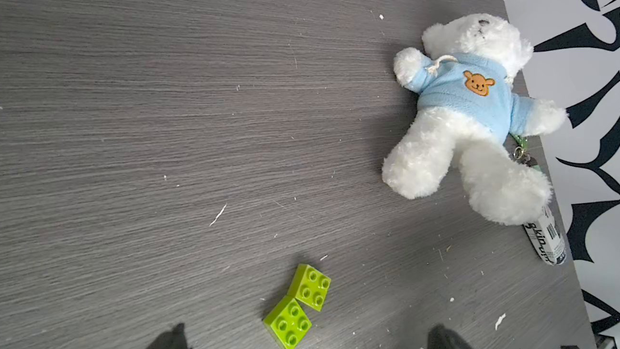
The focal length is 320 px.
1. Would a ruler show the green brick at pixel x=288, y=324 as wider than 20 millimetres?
Yes
